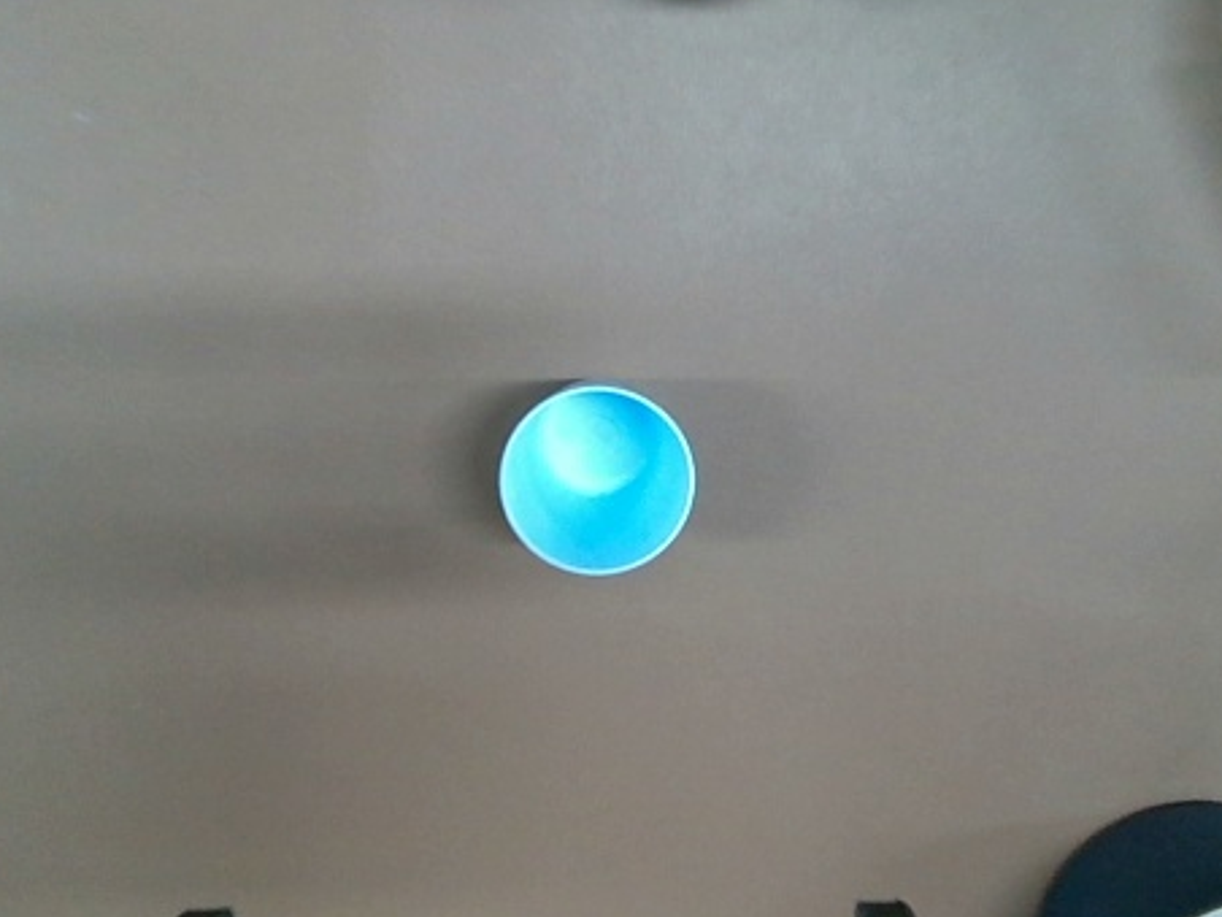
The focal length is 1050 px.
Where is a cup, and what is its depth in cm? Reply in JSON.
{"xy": [598, 477], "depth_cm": 47.8}
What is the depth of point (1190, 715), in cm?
54.0
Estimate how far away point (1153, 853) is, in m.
0.523
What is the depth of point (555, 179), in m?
0.453
